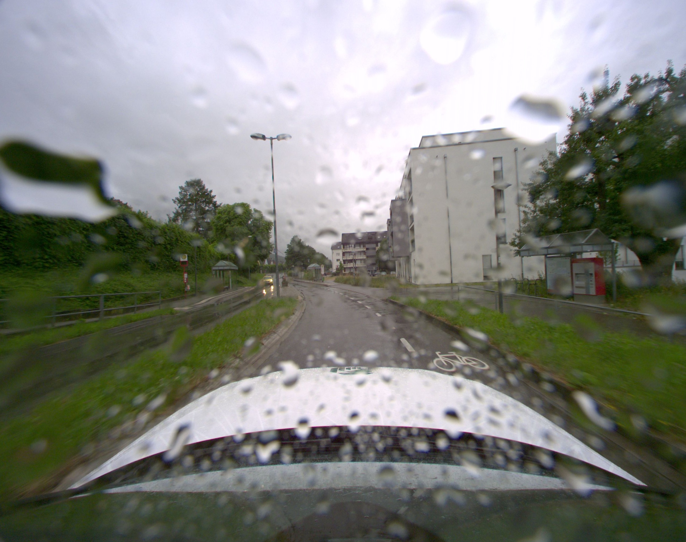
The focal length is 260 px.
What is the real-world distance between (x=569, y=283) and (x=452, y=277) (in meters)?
12.8

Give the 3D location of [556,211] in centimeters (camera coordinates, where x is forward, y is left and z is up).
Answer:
(1201, -979, 266)

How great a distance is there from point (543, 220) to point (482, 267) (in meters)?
12.5

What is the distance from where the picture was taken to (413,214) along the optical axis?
27.5 meters

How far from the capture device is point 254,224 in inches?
2046

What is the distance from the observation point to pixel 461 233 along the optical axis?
2477cm

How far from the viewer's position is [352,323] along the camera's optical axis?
764 cm

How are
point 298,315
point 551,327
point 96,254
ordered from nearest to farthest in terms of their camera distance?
1. point 551,327
2. point 298,315
3. point 96,254

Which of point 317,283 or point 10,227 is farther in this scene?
point 317,283

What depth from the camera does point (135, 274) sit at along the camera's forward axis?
54.9 ft

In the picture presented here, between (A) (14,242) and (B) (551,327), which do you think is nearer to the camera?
(B) (551,327)

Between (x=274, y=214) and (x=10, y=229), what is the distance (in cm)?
965

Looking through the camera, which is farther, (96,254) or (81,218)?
(96,254)

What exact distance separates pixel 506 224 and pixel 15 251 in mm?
31645

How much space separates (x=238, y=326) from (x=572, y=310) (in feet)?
37.5

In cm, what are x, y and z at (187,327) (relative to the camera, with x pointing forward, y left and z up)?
(439, 275, -98)

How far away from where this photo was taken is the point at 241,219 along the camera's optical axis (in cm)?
4913

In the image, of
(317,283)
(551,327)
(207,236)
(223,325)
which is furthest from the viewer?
(207,236)

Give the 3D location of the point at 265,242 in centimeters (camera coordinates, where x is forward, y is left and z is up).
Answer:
(5331, 1706, 555)

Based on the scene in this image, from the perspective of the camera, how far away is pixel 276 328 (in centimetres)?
653

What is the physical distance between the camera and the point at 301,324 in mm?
7926

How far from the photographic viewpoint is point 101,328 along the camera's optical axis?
776 cm

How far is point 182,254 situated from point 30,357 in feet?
46.2
